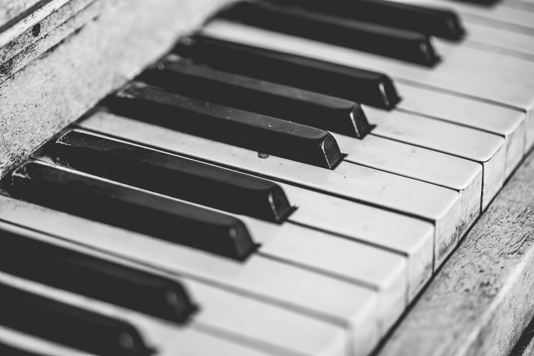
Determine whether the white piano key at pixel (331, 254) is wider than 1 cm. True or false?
true

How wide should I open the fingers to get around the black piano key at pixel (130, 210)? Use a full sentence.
Measured across, the black piano key at pixel (130, 210) comes to 1.3 cm.

